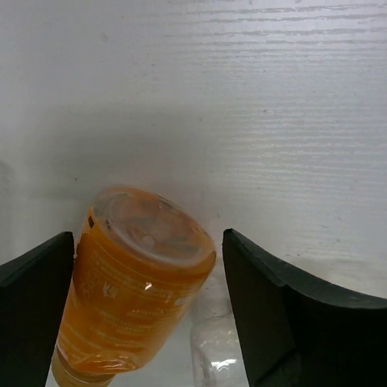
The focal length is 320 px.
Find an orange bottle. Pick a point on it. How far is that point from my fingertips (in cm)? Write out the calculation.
Where the fingertips would meet: at (148, 236), depth ≈ 14.9 cm
Orange bottle: at (134, 282), depth ≈ 12.2 cm
Forward = object depth − fingertip depth = 12.2 − 14.9 = -2.7 cm
Right of the fingertips ≈ -0.5 cm
Down from the fingertips ≈ 1.4 cm
Distance = √(forward² + right² + down²) = √((-2.7)² + (-0.5)² + 1.4²) = 3.1 cm
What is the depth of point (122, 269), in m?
0.12
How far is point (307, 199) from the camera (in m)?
0.16
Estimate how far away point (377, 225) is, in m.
0.16
